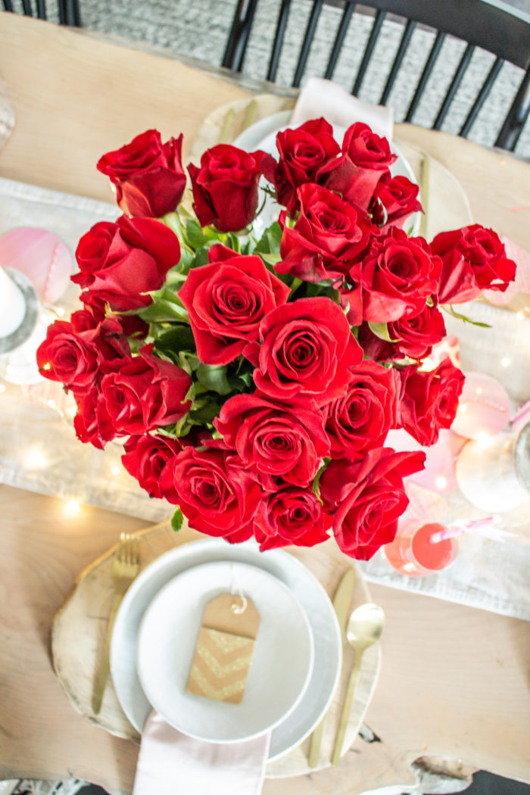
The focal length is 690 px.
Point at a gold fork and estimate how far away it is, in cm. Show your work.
Location: (121, 585)
Endpoints: (94, 712), (130, 536)
Apparent size = √((130 − 94)² + (712 − 536)²) = 180 px
Actual size ≈ 20.3 cm
Depth = focal length × actual size / apparent size = 690 × 20.3 / 180 = 77.8 cm
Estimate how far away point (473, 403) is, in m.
0.86
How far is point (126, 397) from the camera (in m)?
0.52
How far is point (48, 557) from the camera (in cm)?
80.6
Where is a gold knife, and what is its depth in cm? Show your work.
Location: (342, 619)
Endpoints: (310, 765), (350, 568)
Apparent size = √((350 − 310)² + (765 − 568)²) = 201 px
Actual size ≈ 22.9 cm
Depth = focal length × actual size / apparent size = 690 × 22.9 / 201 = 78.6 cm
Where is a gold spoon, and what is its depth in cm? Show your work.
Location: (358, 641)
Endpoints: (333, 765), (369, 602)
Apparent size = √((369 − 333)² + (765 − 602)²) = 167 px
Actual size ≈ 19.0 cm
Depth = focal length × actual size / apparent size = 690 × 19.0 / 167 = 78.5 cm
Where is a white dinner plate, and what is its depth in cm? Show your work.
Location: (269, 565)
Endpoints: (120, 609), (341, 653)
Apparent size = √((341 − 120)² + (653 − 609)²) = 225 px
Actual size ≈ 24.6 cm
Depth = focal length × actual size / apparent size = 690 × 24.6 / 225 = 75.4 cm
